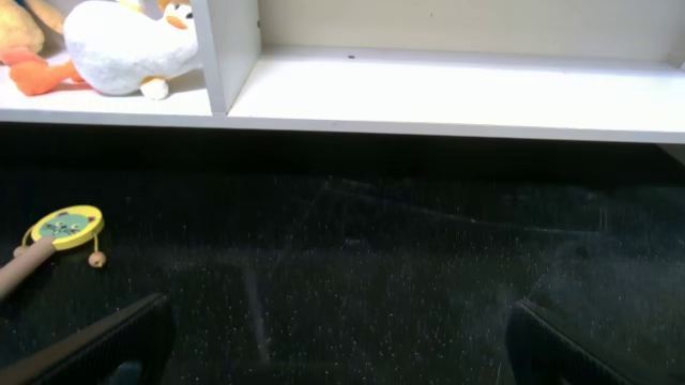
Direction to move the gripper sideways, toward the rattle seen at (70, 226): left.
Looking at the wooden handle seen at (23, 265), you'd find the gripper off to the right in this shot.
